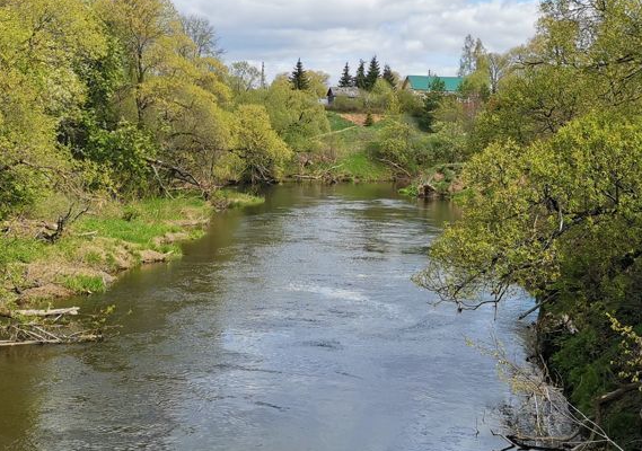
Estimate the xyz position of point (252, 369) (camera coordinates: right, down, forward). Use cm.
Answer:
(-185, 374, 2190)

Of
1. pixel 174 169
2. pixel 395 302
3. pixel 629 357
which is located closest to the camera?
pixel 629 357

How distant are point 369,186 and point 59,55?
5508cm

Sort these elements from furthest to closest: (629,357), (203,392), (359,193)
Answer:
(359,193), (203,392), (629,357)

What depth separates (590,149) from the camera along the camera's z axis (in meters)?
16.6

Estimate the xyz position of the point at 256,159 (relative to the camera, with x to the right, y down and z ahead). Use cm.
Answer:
(-569, -591, 7054)

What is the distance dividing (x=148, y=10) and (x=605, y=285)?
4141 cm

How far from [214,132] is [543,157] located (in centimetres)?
3974

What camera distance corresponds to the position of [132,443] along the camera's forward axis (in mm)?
16933

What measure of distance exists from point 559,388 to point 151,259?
72.9 feet

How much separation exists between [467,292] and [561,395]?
4.38 metres

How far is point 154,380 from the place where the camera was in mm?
20694

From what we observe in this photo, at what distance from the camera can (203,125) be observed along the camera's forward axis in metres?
54.1

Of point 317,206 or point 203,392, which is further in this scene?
point 317,206

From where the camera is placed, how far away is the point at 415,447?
57.4 ft

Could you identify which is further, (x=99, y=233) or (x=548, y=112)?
(x=99, y=233)

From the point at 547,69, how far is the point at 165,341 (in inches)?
562

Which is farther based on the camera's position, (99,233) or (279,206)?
(279,206)

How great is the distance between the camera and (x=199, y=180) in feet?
183

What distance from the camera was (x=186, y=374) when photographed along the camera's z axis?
69.7 feet

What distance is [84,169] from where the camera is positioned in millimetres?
23404

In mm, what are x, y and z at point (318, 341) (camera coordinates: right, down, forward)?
(-99, 3358, 24605)

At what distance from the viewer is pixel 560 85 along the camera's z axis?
2466 centimetres
